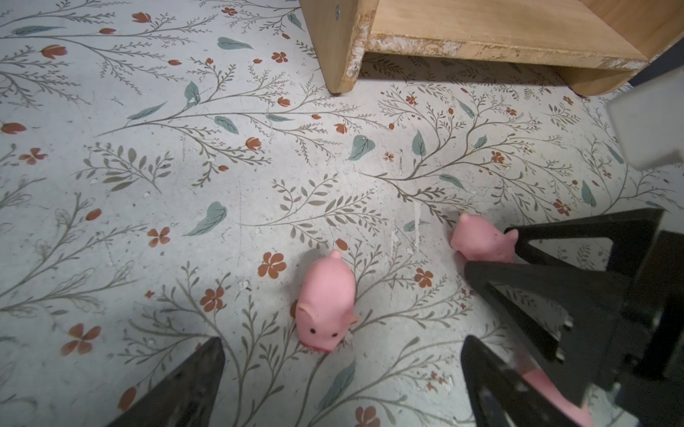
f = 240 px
Quick check: the pink pig near (324, 316) wider than 60 millimetres?
no
What distance is the pink pig near (324, 316) from the camera at? Roughly is fine. Don't use digits.
one hundred twenty-two millimetres
